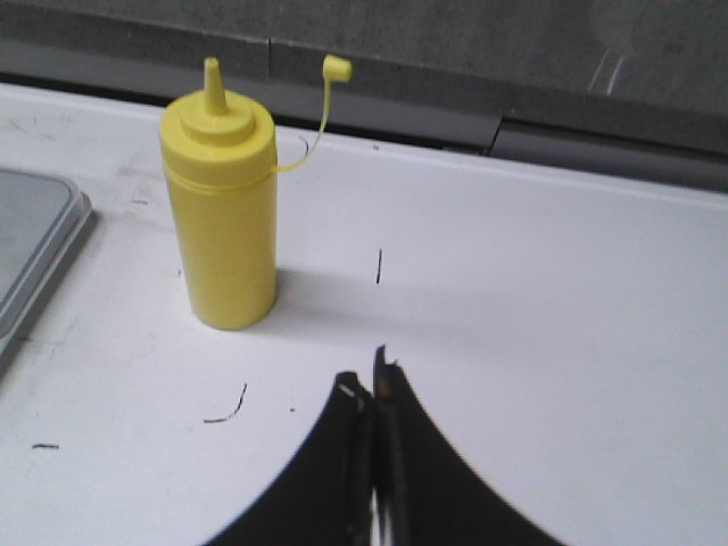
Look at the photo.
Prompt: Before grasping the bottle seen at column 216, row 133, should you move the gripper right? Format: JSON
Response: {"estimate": false}

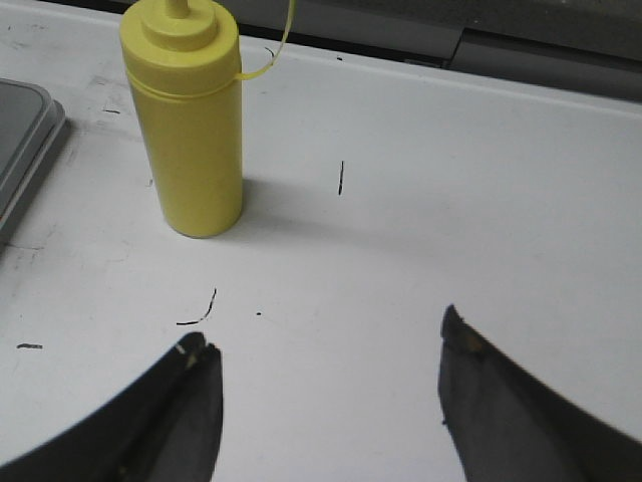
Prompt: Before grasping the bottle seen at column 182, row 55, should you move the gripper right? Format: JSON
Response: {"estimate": false}

